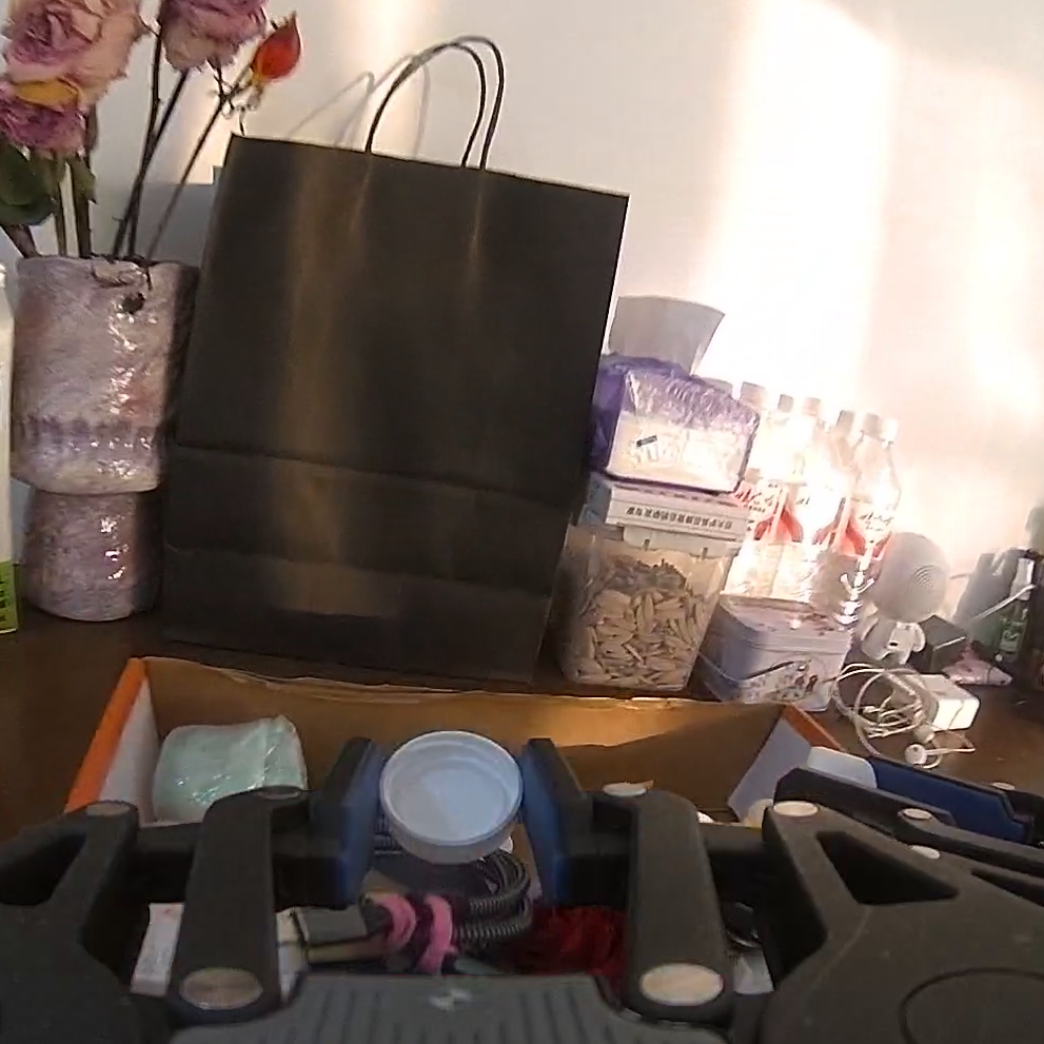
If this photo were cut into a left photo and a right photo, which one, right or left, would the orange-edged cardboard box at [695, 748] mostly fit into?
Right
Which side edge of the frame is the orange-edged cardboard box at [695, 748] farthest from: left or right?
Left
